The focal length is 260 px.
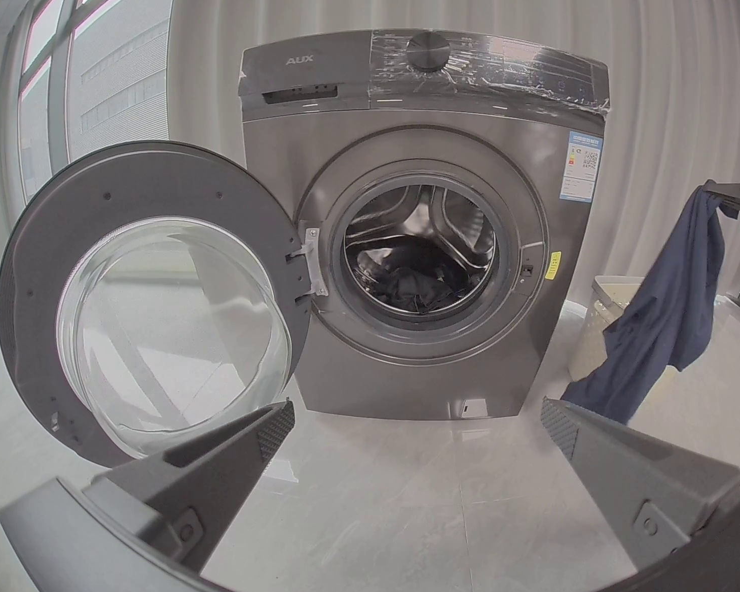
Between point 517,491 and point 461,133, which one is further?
point 517,491

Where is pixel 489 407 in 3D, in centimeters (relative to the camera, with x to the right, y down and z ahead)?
(29.7, 29.4, 60.5)

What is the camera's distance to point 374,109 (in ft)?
1.036

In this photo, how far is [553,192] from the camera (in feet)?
1.068

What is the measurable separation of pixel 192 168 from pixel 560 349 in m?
1.147

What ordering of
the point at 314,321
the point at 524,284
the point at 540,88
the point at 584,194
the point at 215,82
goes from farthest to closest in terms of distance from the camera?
the point at 215,82
the point at 314,321
the point at 524,284
the point at 584,194
the point at 540,88

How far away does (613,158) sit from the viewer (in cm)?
66.7

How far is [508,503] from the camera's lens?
448 mm

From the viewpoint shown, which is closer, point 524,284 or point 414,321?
point 524,284

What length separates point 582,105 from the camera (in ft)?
0.782

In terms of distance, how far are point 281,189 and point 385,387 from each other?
1.560ft

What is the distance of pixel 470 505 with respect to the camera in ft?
1.526

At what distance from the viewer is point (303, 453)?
61.7 cm

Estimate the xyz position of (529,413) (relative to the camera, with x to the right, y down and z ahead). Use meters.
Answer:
(0.448, 0.354, 0.640)

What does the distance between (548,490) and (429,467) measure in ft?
0.969

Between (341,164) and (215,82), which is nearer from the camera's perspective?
(341,164)

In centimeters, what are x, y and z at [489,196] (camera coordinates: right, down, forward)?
(18.3, -15.6, 36.0)

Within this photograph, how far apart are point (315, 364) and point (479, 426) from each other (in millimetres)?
463

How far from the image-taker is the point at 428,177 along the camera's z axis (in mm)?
357

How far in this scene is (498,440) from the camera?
588mm

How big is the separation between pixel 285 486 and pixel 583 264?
4.384 feet

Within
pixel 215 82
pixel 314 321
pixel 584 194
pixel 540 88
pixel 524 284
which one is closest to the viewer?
pixel 540 88

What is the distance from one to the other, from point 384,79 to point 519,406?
2.526 ft
